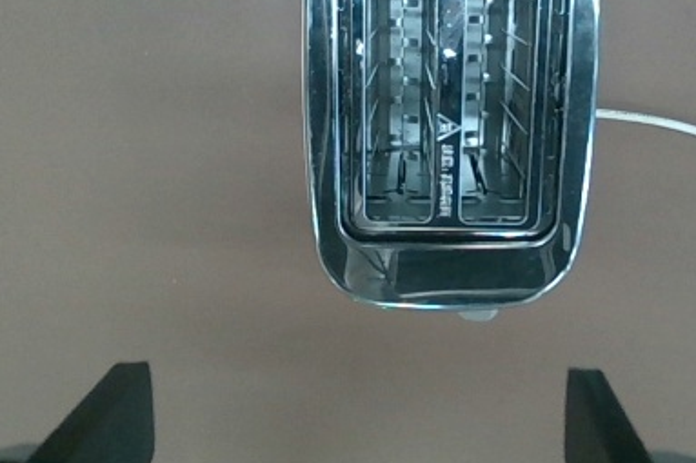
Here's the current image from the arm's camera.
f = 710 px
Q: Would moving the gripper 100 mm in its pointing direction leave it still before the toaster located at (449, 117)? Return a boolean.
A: True
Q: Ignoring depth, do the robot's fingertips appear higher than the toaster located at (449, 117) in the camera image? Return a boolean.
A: False
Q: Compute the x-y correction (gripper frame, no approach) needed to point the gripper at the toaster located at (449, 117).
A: Right by 3.3 cm and up by 4.1 cm
